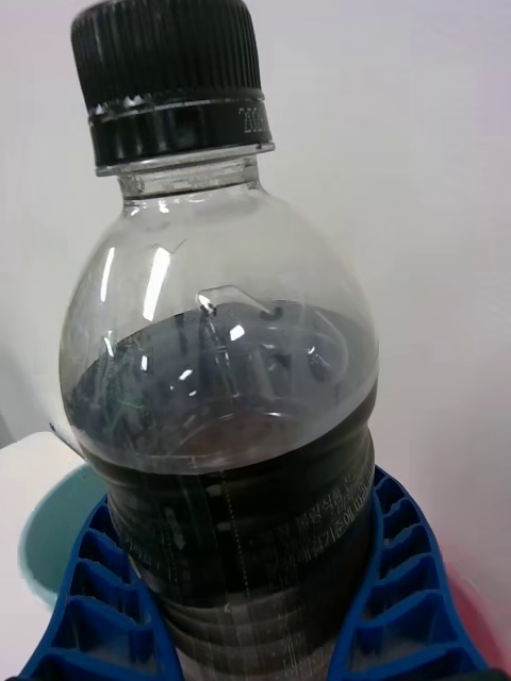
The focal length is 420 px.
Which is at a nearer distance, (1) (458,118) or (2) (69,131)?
(1) (458,118)

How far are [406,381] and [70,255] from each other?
1.336 feet

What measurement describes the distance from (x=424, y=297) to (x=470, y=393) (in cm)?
5.4

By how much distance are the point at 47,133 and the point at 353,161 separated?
35.4 centimetres

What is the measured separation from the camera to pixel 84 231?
17.30 inches

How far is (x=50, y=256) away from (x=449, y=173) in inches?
19.18

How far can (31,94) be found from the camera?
411mm

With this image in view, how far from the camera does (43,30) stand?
363 millimetres

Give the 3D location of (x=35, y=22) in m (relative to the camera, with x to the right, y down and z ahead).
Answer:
(-0.191, -0.285, 0.368)

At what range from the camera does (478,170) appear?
173 mm

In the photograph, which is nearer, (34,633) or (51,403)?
(34,633)

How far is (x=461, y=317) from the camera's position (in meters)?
0.199

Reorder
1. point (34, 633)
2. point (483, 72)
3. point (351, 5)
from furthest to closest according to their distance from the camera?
point (34, 633) > point (351, 5) > point (483, 72)

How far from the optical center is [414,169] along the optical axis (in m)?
0.190

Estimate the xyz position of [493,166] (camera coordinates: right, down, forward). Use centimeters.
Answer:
(9.9, -7.2, 16.8)

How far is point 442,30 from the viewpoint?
0.165 metres

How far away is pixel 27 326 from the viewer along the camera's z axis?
0.698 m

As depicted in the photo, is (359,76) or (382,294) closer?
(359,76)

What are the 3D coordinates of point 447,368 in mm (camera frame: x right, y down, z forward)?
(100, 13, 213)

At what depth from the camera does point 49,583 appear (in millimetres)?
264

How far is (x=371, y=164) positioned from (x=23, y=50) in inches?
15.17

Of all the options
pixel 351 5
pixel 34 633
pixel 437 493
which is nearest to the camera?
pixel 351 5

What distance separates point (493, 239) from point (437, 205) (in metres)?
0.029
